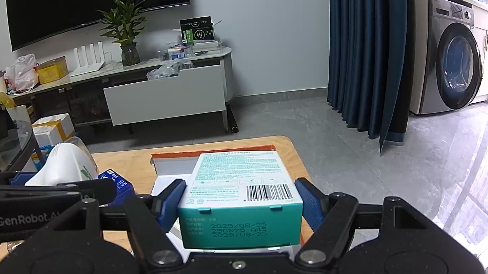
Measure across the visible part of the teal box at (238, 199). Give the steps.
True size ≈ 5.9 cm
Endpoints: (181, 201), (301, 198)
Apparent size = √((301 - 181)² + (201 - 198)²) = 120 px
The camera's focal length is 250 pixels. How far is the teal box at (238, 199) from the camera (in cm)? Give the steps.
Depth = focal length × true size / apparent size = 250 × 5.9 / 120 = 12.3 cm
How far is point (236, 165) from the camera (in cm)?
16.9
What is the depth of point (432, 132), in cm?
122.0
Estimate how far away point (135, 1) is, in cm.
131.7
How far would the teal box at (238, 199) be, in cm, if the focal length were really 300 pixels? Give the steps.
Depth = focal length × true size / apparent size = 300 × 5.9 / 120 = 14.8 cm
